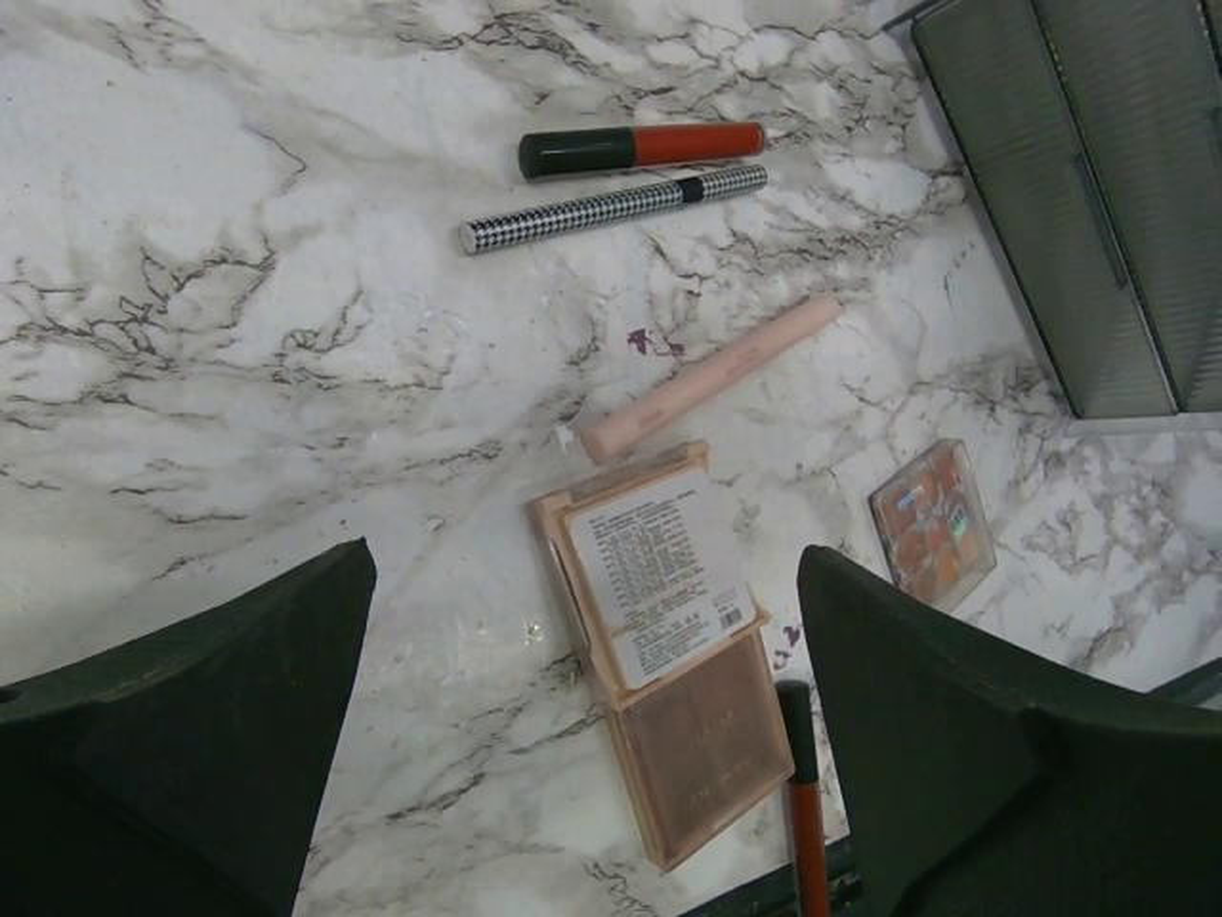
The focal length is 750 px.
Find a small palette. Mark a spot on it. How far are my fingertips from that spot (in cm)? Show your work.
Where the fingertips would meet: pixel (583, 563), depth ≈ 14.9 cm
Small palette: pixel (927, 511), depth ≈ 34.6 cm
Ahead = object depth - fingertip depth = 34.6 - 14.9 = 19.7 cm
Right of the fingertips ≈ 15.0 cm
Down from the fingertips ≈ 0.1 cm
Total distance = √(ahead² + right² + down²) = √(19.7² + 15.0² + 0.1²) = 24.8 cm
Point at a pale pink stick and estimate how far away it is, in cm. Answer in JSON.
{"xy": [715, 373], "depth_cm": 27.3}
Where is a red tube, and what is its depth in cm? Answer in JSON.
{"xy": [663, 144], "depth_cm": 25.7}
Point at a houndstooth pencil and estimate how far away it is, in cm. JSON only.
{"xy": [531, 224], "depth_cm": 23.4}
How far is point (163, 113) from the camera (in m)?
0.184
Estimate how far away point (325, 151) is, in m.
0.205
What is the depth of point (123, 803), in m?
0.074
